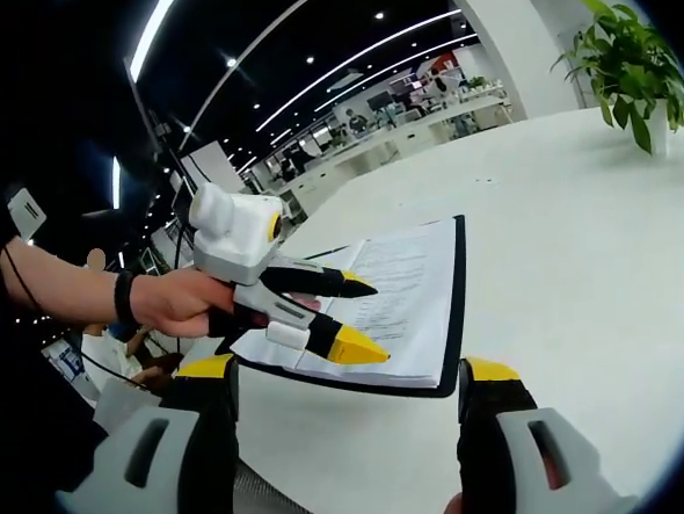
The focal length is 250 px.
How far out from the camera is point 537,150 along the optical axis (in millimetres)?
430

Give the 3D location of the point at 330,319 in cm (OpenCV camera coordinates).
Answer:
(-0.9, 5.0, 19.2)

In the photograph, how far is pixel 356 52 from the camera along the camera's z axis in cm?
384.8

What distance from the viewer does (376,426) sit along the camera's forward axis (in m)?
0.182

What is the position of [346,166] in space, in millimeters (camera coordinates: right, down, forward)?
(49, -1122, 2902)

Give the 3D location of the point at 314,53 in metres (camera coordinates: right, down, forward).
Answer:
(-0.525, -3.818, 3.428)

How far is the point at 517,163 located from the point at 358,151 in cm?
249.0

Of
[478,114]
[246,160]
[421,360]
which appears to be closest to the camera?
[421,360]

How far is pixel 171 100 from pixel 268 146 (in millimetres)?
2957

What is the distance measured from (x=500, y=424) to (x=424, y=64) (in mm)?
7456

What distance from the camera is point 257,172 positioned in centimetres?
530.3

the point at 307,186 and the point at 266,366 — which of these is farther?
the point at 307,186

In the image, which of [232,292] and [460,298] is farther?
[460,298]

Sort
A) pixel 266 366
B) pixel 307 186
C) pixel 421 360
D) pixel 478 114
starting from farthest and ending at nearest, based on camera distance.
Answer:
pixel 478 114 > pixel 307 186 > pixel 266 366 > pixel 421 360

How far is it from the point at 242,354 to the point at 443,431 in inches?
14.16

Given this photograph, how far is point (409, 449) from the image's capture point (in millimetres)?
147

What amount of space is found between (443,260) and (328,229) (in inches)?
18.12

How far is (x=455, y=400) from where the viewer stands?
6.45 inches

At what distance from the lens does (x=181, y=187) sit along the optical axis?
598 mm

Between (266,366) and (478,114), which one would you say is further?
(478,114)

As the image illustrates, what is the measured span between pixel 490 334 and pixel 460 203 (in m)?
0.309

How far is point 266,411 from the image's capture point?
10.14 inches

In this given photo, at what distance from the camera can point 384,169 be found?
1.043m
